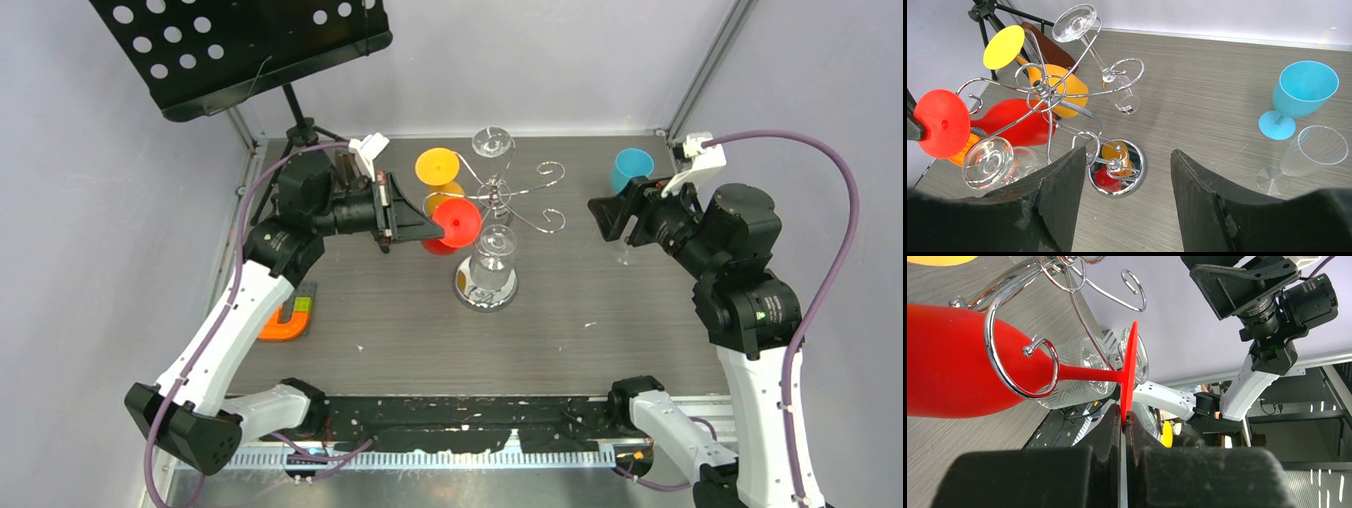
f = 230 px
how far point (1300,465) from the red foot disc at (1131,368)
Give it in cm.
415.5
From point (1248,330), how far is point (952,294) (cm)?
52.6
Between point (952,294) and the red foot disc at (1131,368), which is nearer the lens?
red foot disc at (1131,368)
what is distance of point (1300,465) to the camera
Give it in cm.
324.9
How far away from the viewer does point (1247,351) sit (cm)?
77.3
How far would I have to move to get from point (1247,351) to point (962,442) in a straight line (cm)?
81.7
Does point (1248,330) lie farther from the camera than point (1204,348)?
No.
